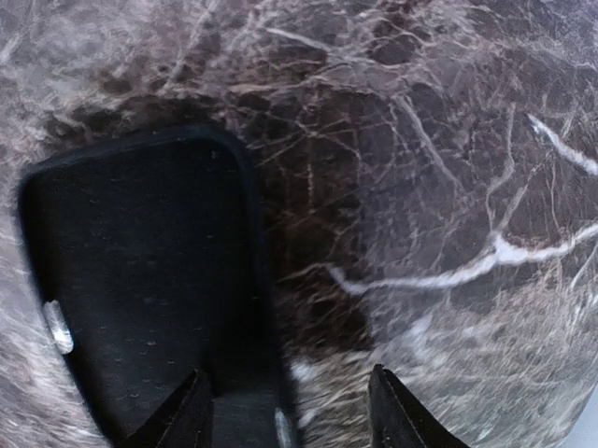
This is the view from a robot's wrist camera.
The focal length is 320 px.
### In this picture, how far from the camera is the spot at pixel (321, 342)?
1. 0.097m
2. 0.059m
1

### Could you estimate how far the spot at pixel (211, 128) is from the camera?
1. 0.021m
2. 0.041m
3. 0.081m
3

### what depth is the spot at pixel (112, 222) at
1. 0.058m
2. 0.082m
2

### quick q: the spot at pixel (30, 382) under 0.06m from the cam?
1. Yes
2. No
2

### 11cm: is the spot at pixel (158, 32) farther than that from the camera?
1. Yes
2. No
2

